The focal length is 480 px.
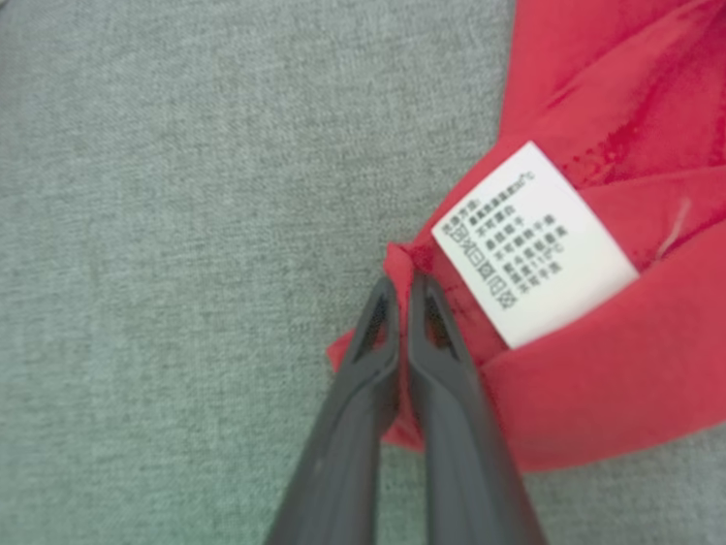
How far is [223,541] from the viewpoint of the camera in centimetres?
9.7

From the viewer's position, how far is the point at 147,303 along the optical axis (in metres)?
0.107

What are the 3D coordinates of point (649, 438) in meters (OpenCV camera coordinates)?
(0.052, 0.030, 0.081)

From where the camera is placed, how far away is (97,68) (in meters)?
0.121

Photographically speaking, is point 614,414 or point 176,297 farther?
point 176,297

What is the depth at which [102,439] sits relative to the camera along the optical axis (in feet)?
0.341

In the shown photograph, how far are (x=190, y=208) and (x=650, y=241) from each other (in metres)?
0.096

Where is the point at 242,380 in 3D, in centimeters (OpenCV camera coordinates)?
(-2.5, 2.3, 10.0)

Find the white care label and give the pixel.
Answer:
(534, 246)

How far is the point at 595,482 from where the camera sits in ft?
0.282

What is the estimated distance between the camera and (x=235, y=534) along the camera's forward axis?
96mm

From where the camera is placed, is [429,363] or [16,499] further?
[16,499]

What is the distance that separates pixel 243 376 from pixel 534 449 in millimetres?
60

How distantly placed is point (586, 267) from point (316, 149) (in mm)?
62

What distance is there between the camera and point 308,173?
4.13 inches

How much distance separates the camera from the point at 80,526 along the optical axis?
10.2cm

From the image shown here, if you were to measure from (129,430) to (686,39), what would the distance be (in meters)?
0.142
